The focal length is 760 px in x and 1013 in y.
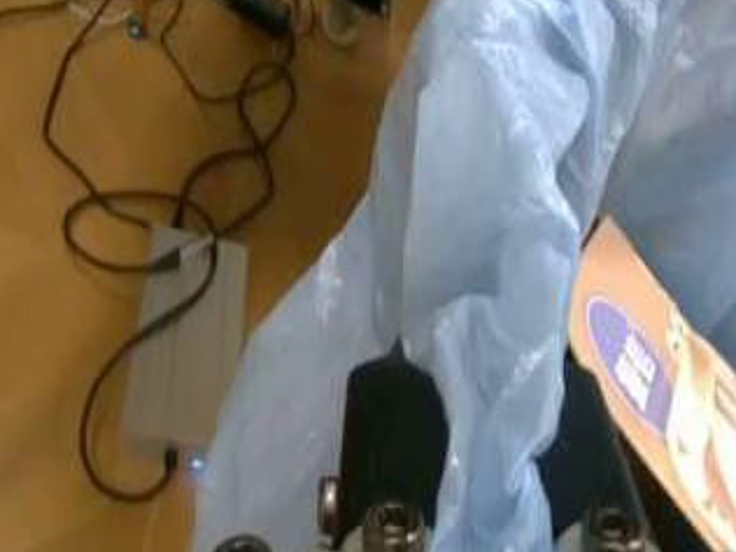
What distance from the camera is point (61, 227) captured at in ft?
3.46

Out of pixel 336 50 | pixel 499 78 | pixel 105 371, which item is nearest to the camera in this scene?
pixel 499 78

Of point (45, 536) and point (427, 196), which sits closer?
point (427, 196)

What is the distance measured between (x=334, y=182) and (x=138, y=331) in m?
0.41

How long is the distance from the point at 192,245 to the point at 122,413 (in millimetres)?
200

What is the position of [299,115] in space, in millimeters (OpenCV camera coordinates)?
(-113, -203, 1309)

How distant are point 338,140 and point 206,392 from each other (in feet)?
1.56

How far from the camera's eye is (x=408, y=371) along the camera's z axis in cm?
10.2

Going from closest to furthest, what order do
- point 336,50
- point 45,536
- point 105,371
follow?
point 45,536
point 105,371
point 336,50

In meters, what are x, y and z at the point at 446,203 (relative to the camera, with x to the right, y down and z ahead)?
(0.010, -0.007, 0.096)

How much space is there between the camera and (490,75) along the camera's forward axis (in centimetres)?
9.4

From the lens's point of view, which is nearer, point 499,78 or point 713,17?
point 499,78

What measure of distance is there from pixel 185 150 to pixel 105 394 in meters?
0.35

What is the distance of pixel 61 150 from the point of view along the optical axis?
111.9cm

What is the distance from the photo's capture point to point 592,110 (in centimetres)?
10.4

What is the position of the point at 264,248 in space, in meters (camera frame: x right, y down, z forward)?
(-0.152, -0.030, 1.148)

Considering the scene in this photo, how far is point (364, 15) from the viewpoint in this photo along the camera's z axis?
136.9 cm

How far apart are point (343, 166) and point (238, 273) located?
0.958ft

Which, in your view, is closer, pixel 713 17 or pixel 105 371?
pixel 713 17

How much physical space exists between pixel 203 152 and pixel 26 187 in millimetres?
258

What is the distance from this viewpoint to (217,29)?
1.34 metres

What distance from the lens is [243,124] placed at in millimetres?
1259

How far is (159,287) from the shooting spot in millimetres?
1011
